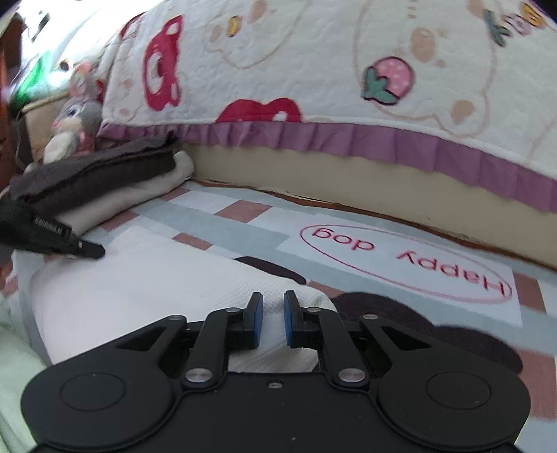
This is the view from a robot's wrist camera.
how far away is the plush toy located at 75,115 from the patterned mat located at 226,227
A rough figure will do. Say it as you would aloud.
Seventy-two centimetres.
From the camera's point of view, is the bedspread located at 313,52 or the plush toy located at 75,115 farther away?
The plush toy.
Say whether the strawberry located at 388,82 is located less than 14 centimetres from the camera that shot this. Write 1 for yes and 0 for no.
0
What's the distance from my viewpoint to the patterned mat located at 226,227? A rough figure will do. Say it as you would aloud.
Thirty-five centimetres.
Does the spot at pixel 191,223 lie beyond 80 centimetres of the camera? Write 1 for yes and 0 for no.
0
nearer the camera? the spot at pixel 287,190 or the spot at pixel 194,143
The spot at pixel 287,190.
what depth is the spot at pixel 205,205 at
A rough figure will do. Say it as you would aloud.
Forty-three centimetres.
